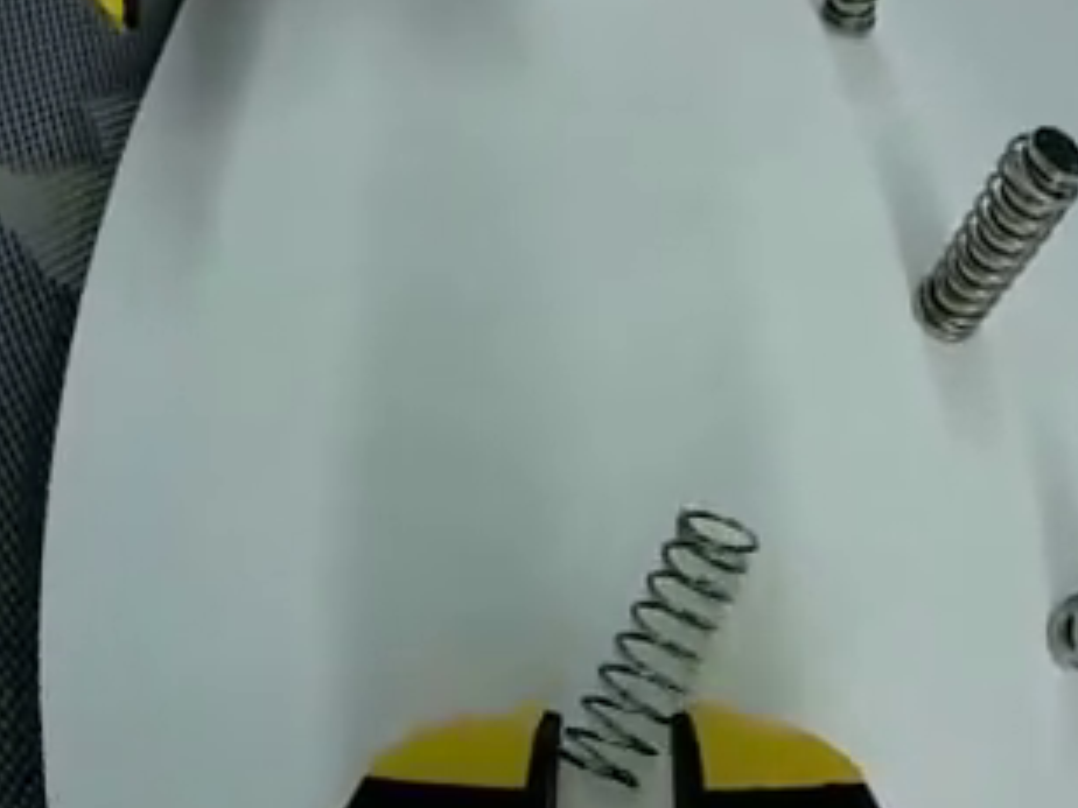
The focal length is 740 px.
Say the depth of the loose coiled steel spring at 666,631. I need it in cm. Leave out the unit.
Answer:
13.3
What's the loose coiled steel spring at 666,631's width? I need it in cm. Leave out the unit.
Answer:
1.7
